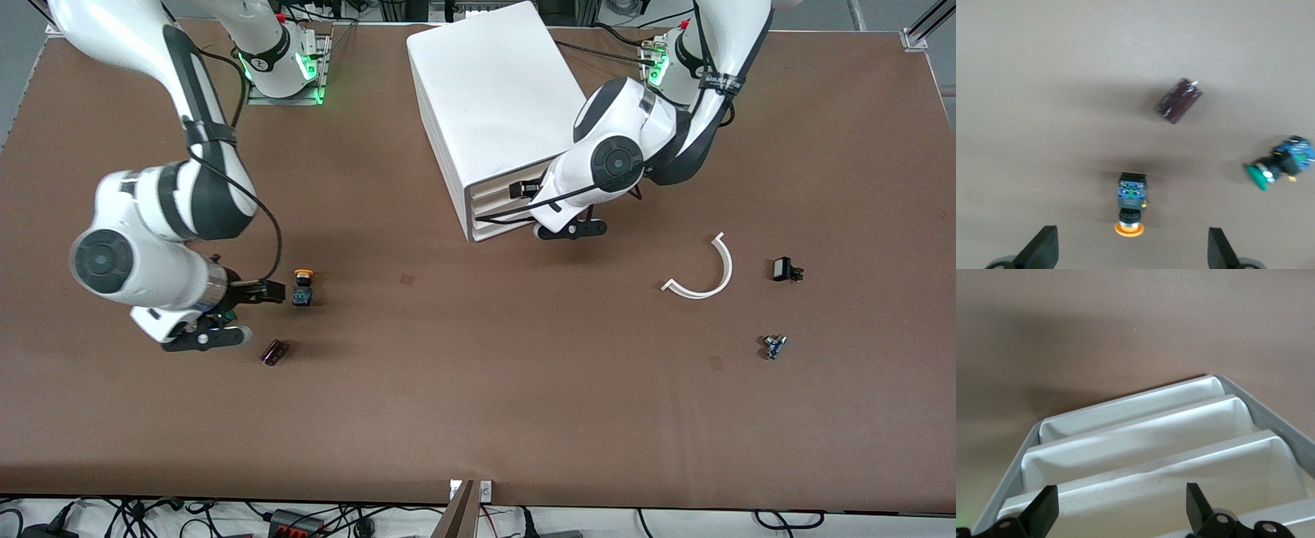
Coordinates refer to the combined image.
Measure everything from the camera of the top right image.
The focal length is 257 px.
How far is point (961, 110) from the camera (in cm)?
33.0
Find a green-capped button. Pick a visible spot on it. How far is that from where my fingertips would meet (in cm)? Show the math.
Where the fingertips would meet: pixel (1135, 233), depth ≈ 16.4 cm
Green-capped button: pixel (1280, 161), depth ≈ 31.5 cm
Forward = object depth - fingertip depth = 31.5 - 16.4 = 15.1 cm
Right of the fingertips ≈ 16.9 cm
Down from the fingertips ≈ -3.3 cm
Total distance = √(forward² + right² + down²) = √(15.1² + 16.9² + (-3.3)²) = 22.9 cm
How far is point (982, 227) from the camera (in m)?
0.376
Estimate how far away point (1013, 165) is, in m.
0.349
